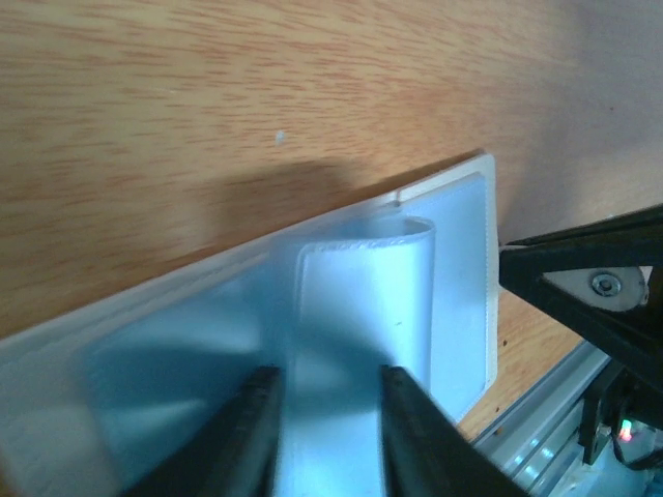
- What distance separates the holder at pixel (363, 300) from the camera in mm?
- 103 mm
- Quick one: depth of the surface at (153, 79) in mm?
- 74 mm
- I'd like the distance from the camera to the surface at (137, 132). (in mm)
- 74 mm
- Estimate, in the real 3D scene, the distance from the surface at (144, 206) to the holder at pixel (363, 300). (in mm)
- 55 mm
- depth of the surface at (144, 206)
(in mm)
- 77 mm
- Is the surface at (195, 46) less than 100 mm from the camera? (yes/no)
- yes
- Where along the depth axis is the surface at (380, 166), counting from the camera in mm?
- 117 mm
